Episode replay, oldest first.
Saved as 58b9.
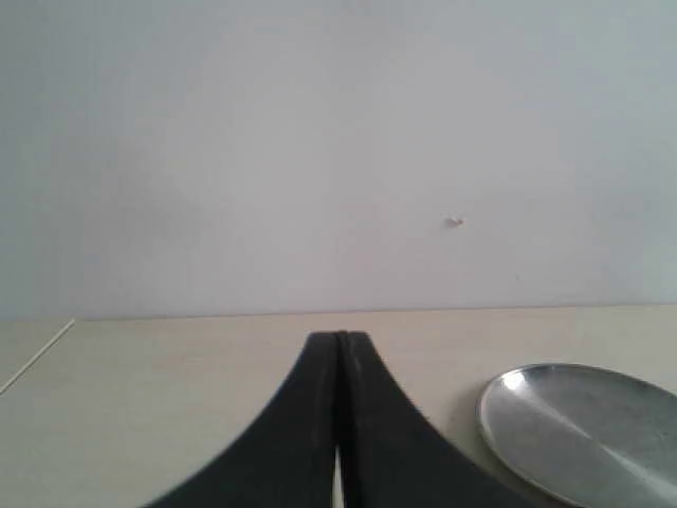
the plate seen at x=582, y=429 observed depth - 18.0 inches.
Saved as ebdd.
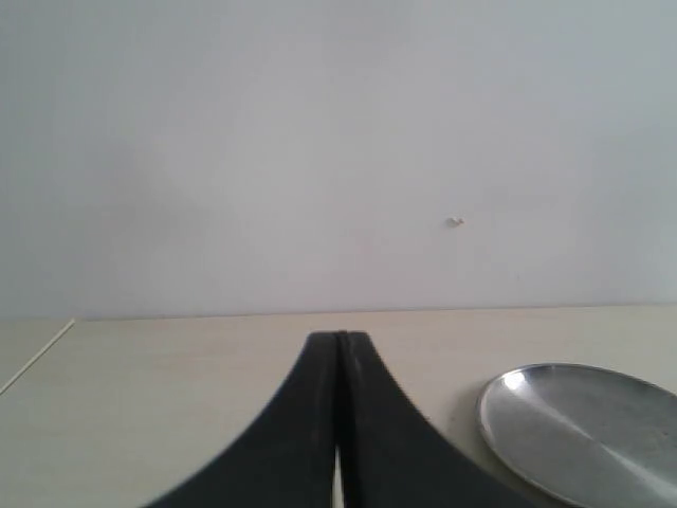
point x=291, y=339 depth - 25.7 inches.
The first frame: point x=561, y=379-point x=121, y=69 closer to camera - Point x=561, y=379.
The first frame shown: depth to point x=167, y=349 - 25.2 inches.
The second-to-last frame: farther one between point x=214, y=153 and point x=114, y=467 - Point x=214, y=153.
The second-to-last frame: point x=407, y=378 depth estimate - 22.0 inches.
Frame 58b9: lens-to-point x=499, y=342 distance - 24.6 inches.
